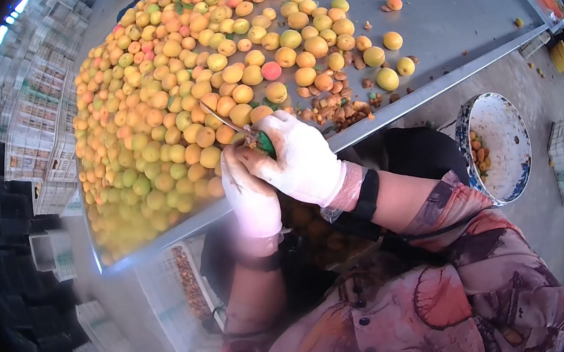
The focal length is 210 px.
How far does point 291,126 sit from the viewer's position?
0.760 feet

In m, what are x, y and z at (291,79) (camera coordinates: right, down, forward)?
(0.019, -0.205, 0.422)

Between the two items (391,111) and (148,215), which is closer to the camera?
(391,111)

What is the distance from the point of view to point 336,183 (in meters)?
0.237

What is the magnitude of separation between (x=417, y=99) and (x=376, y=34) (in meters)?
0.204

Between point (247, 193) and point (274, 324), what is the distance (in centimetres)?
20.8

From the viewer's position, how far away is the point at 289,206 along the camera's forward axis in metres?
0.543

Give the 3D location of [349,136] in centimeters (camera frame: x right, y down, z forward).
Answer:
(10.4, -6.1, 31.7)

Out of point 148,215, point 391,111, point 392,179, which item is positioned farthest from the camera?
point 148,215

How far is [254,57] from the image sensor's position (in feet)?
1.277

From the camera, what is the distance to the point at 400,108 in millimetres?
301

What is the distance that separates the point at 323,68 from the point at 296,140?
249 mm

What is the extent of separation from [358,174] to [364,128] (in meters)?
0.110

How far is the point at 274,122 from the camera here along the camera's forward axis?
0.747ft

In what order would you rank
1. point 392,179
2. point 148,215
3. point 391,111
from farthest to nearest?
point 148,215 → point 391,111 → point 392,179

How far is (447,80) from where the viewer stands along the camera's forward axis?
0.285m

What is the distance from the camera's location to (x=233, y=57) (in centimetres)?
44.4

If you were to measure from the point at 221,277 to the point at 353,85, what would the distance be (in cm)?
44.3

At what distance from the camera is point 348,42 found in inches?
13.92

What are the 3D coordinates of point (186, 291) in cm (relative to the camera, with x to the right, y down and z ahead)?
(-42.2, 50.5, 76.4)

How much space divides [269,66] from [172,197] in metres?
0.334

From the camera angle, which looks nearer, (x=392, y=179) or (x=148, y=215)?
(x=392, y=179)
